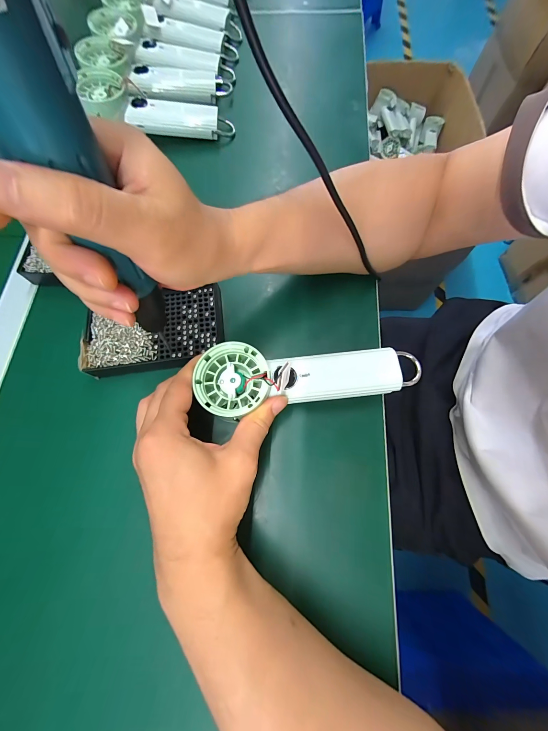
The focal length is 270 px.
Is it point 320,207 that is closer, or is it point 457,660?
point 320,207

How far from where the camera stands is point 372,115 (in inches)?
39.17

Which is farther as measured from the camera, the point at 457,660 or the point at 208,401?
the point at 457,660

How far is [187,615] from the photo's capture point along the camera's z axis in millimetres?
160

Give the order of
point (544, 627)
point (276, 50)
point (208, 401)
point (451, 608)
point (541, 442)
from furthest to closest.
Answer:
point (451, 608) → point (544, 627) → point (276, 50) → point (541, 442) → point (208, 401)

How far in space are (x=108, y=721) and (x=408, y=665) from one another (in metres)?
0.66

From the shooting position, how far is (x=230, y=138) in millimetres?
386

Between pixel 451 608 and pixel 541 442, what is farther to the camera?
pixel 451 608

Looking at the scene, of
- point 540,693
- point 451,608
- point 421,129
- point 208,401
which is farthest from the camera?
point 421,129

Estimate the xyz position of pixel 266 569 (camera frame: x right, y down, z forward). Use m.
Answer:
(-0.006, 0.170, 0.227)

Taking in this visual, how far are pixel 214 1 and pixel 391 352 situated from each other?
64.9cm

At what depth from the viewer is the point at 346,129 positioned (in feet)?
1.27

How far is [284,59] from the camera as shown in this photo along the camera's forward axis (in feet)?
1.44

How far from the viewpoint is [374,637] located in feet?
0.71

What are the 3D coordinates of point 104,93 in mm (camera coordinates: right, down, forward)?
(-215, -345, 346)

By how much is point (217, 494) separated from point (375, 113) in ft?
4.44

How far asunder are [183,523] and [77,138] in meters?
0.20

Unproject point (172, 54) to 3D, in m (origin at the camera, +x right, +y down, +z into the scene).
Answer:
(-0.149, -0.457, 0.401)

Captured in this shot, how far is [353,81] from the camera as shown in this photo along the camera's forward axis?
0.41 meters

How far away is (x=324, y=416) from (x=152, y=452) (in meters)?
0.16

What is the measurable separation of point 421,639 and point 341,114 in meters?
1.07

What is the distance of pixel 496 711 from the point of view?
20.71 inches

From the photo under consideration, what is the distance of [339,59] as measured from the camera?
1.418 feet
